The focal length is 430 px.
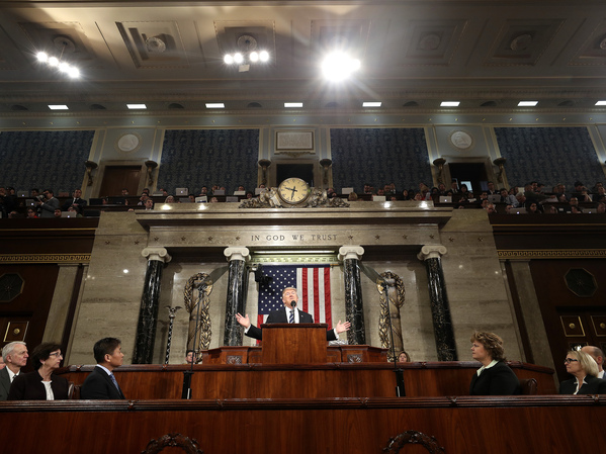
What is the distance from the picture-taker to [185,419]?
2366 millimetres

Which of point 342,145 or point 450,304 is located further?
point 342,145

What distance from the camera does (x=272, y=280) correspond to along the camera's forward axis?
27.6 ft

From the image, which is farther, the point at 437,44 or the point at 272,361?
the point at 437,44

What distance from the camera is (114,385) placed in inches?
137

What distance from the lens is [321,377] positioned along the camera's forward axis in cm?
402

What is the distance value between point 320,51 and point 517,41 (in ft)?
18.1

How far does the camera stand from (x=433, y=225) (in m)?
8.54

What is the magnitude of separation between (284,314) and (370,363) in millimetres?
2080

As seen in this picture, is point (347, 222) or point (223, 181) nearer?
point (347, 222)

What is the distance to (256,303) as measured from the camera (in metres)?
8.36

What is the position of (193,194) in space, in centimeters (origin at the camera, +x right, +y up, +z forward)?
(-296, 88, 1175)

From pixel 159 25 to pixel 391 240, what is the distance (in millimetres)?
8489

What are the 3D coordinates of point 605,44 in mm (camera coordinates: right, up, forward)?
(8487, 5109, 12154)

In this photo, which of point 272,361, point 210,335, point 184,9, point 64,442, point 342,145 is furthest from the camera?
point 342,145

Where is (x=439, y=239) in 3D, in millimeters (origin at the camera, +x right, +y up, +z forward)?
(2668, -237, 8466)

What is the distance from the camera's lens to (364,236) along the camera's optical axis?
8.44 m

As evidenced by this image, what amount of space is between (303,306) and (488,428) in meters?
5.92

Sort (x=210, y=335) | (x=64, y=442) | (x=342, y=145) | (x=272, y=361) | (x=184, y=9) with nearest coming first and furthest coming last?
(x=64, y=442)
(x=272, y=361)
(x=210, y=335)
(x=184, y=9)
(x=342, y=145)

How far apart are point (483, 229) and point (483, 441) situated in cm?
697

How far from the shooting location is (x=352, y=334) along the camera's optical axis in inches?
300

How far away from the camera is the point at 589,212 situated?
9.20m

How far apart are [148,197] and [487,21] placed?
9898 millimetres
